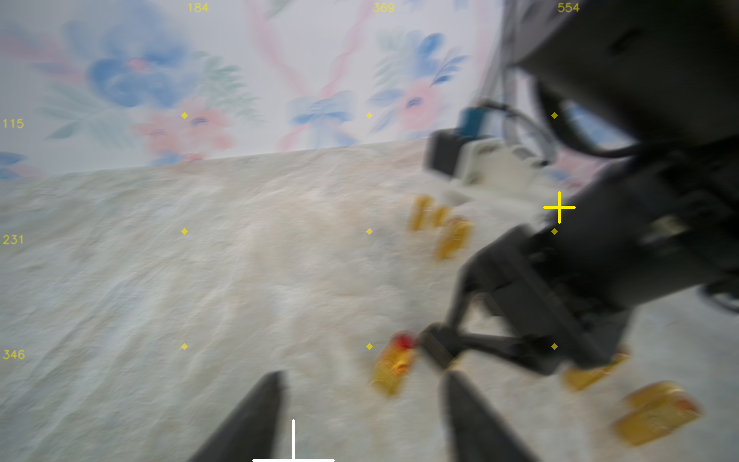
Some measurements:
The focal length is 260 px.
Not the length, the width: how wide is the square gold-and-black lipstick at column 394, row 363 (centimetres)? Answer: 2.3 centimeters
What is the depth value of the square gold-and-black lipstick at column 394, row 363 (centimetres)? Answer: 20.3 centimeters
